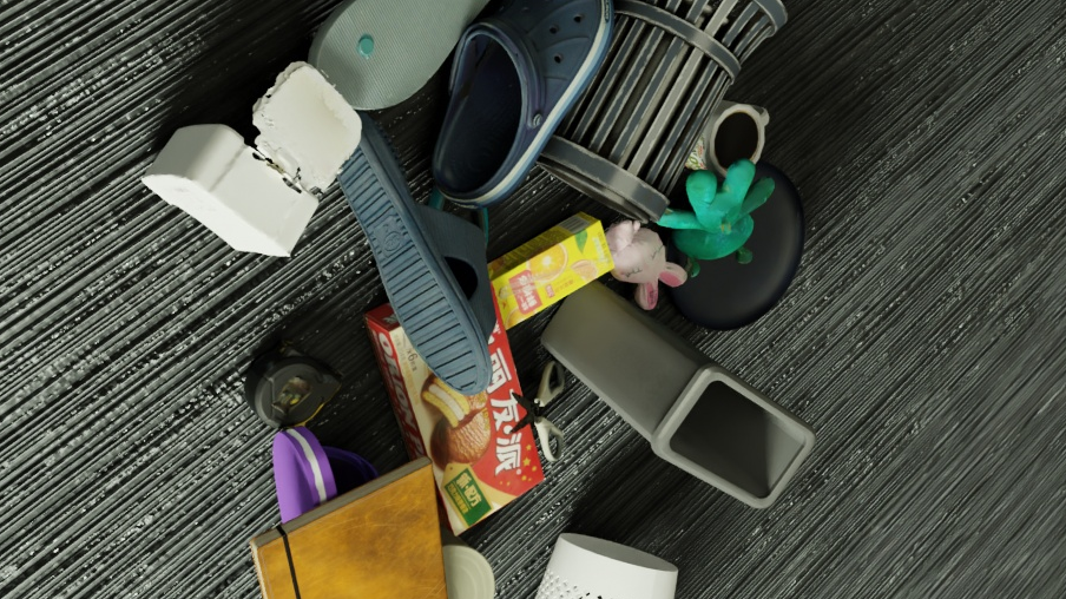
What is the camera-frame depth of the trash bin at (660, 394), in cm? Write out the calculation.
Edge pixels: (552, 316), (789, 480)
Physical span across the view ≈ 28.7 cm
Span in pixels = sqrt((789 - 552)^2 + (480 - 316)^2) = 288 px
Focal length ≈ 1080 px
Depth = focal length * physical span / span in pixels = 1080 * 28.7 / 288 = 107.6 cm
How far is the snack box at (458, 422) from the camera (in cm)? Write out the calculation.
Edge pixels: (386, 304), (459, 534)
Physical span across the view ≈ 23.3 cm
Span in pixels = sqrt((459 - 386)^2 + (534 - 304)^2) = 241 px
Depth = focal length * physical span / span in pixels = 1080 * 23.3 / 241 = 104.4 cm
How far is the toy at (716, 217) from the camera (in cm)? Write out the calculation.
Edge pixels: (693, 170), (693, 276)
Physical span across the view ≈ 10.9 cm
Span in pixels = 276 - 170 = 106 px
Depth = focal length * physical span / span in pixels = 1080 * 10.9 / 106 = 111.1 cm
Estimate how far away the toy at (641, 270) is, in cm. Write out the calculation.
Edge pixels: (620, 221), (675, 287)
Physical span across the view ≈ 8.9 cm
Span in pixels = sqrt((675 - 620)^2 + (287 - 221)^2) = 86 px
Depth = focal length * physical span / span in pixels = 1080 * 8.9 / 86 = 111.8 cm
